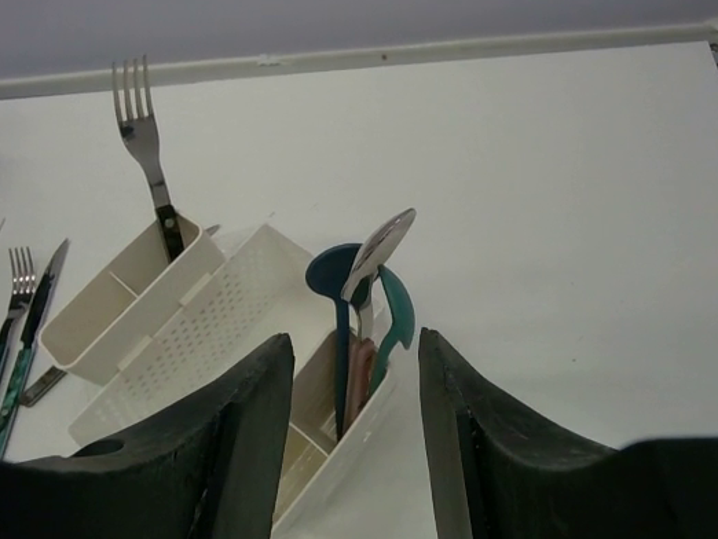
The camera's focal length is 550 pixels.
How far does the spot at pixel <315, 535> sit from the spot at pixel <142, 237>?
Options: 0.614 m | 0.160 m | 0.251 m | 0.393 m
0.251 m
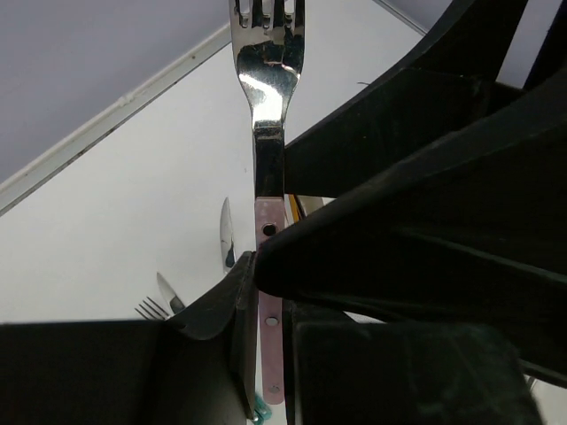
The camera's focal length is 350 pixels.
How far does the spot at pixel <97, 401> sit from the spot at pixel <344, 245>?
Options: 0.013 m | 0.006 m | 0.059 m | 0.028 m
0.059 m
